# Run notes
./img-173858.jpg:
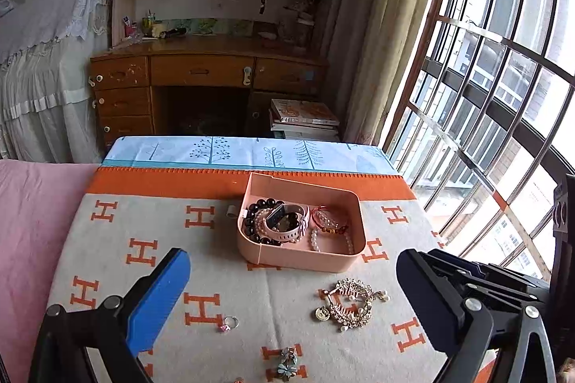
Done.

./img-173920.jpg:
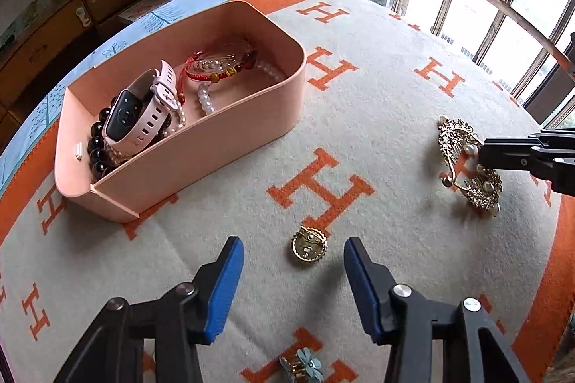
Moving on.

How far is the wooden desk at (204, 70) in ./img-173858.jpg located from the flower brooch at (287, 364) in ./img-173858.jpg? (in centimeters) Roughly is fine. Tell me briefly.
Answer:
Roughly 108cm in a straight line.
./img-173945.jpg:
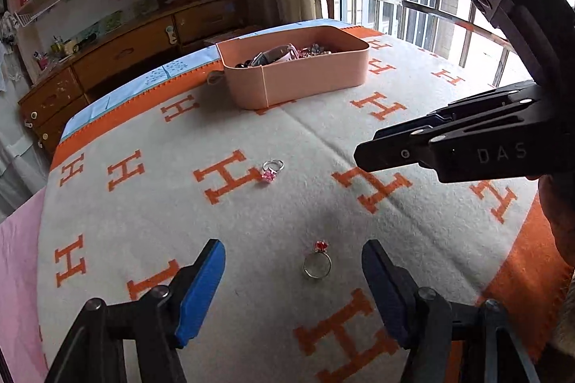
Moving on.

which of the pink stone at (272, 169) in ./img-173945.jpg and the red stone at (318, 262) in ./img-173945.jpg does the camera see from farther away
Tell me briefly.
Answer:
The pink stone is more distant.
